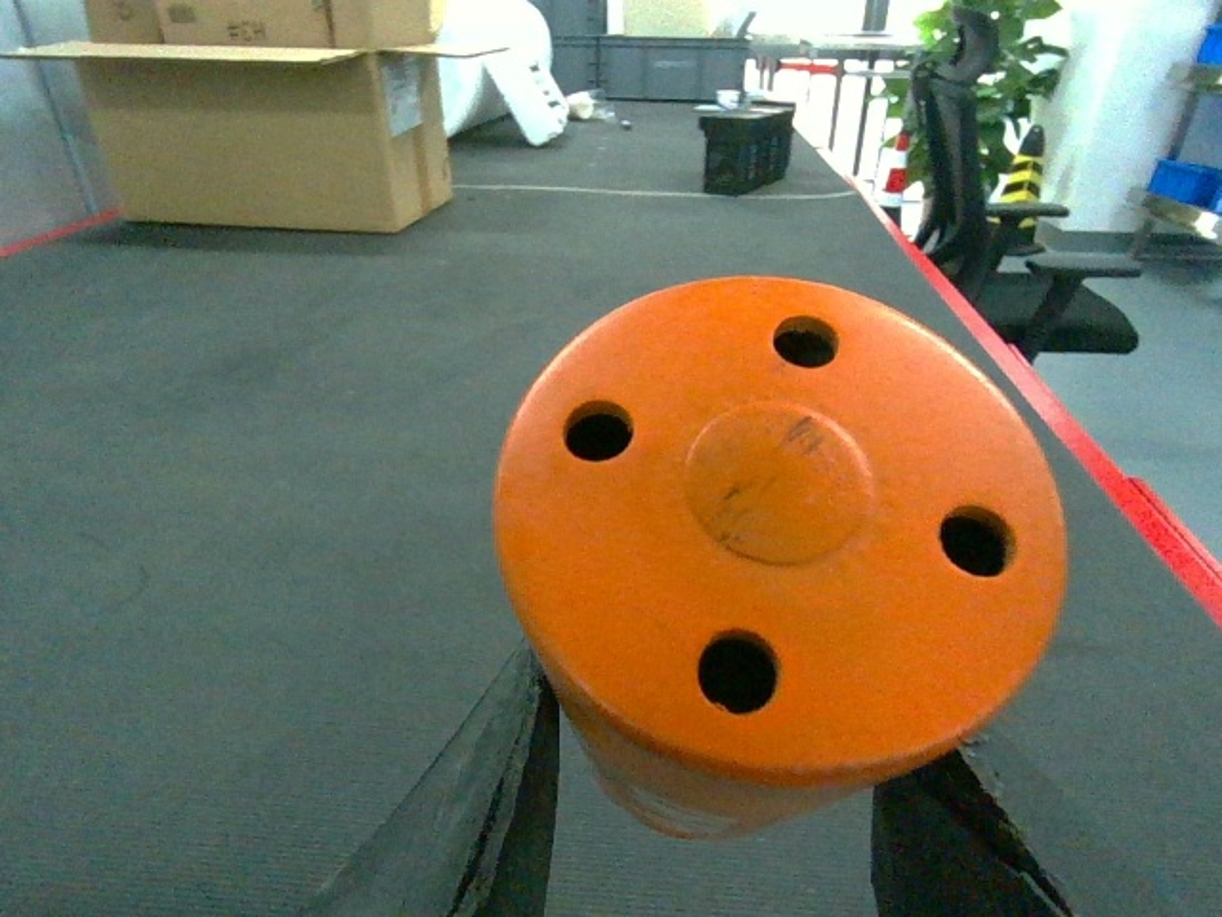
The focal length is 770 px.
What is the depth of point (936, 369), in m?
0.069
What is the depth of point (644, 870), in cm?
31.7
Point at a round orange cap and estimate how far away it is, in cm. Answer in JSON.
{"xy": [783, 554], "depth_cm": 6.2}
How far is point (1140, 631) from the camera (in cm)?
44.2
